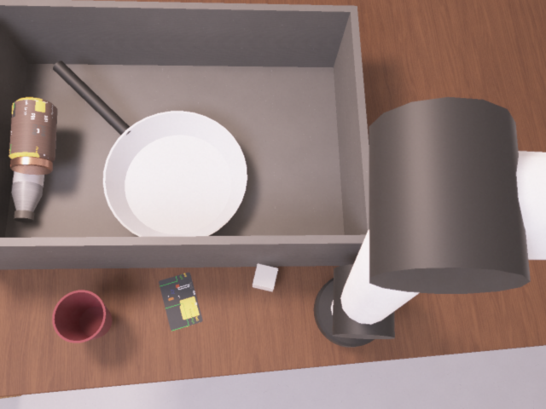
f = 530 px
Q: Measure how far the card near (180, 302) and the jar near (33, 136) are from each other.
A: 0.351 m.
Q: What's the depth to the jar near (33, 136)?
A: 0.828 m.
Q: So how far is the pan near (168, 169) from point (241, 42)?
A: 0.262 m.
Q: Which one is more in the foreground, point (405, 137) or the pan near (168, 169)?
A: Point (405, 137).
